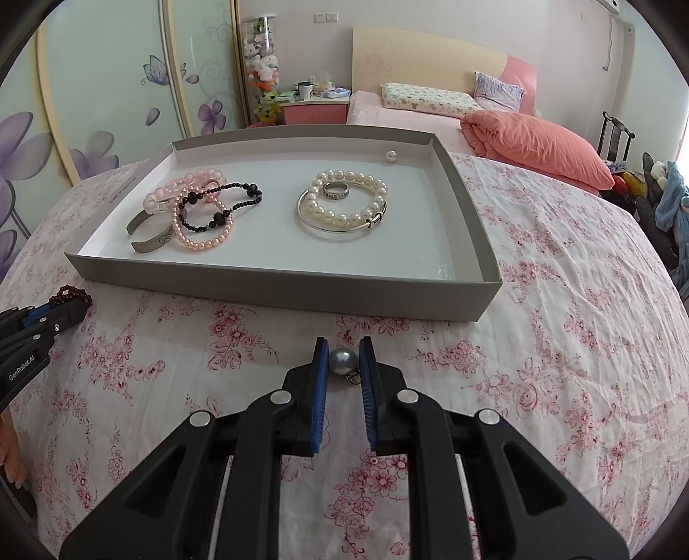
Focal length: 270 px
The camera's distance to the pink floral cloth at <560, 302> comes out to fifteen centimetres.
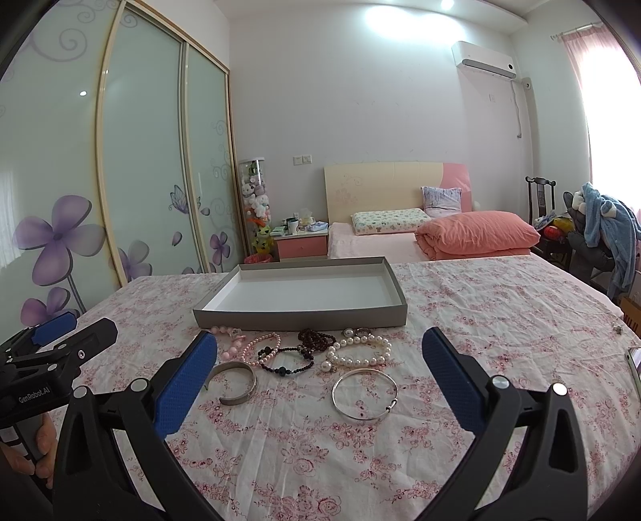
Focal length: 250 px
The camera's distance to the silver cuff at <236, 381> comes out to twenty-five centimetres.
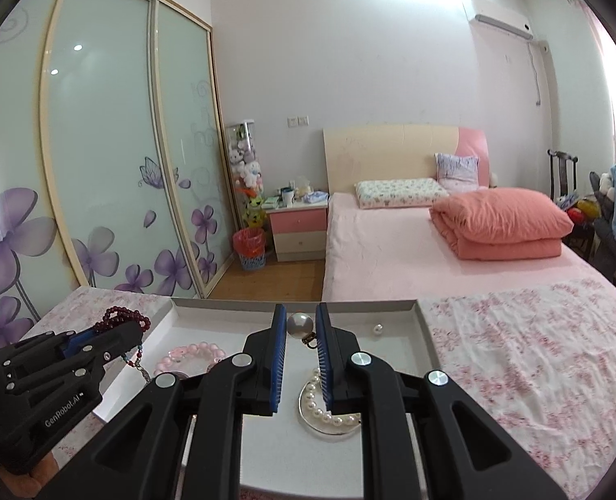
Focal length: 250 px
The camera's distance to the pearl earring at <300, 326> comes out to thirteen centimetres.
